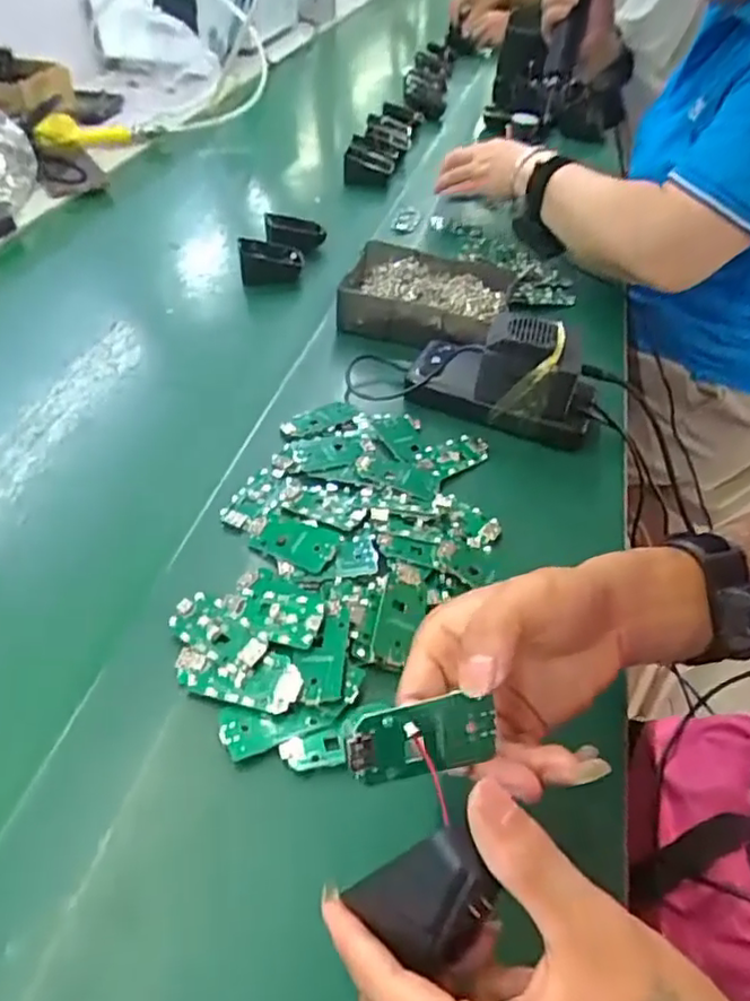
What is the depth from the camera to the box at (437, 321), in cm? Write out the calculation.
Edges: (337, 289), (491, 323)
True size parallel to the image plane ≈ 15.6 cm
Size in the image = √((491 - 337)² + (323 - 289)²) = 158 px
Focal length ≈ 690 px
Depth = focal length · true size / size in the image = 690 · 15.6 / 158 = 68.1 cm
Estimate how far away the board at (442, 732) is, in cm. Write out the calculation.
Edges: (345, 754), (495, 722)
True size parallel to the image plane ≈ 6.0 cm
Size in the image = √((495 - 345)² + (754 - 722)²) = 153 px
Depth = focal length · true size / size in the image = 690 · 6.0 / 153 = 27.1 cm
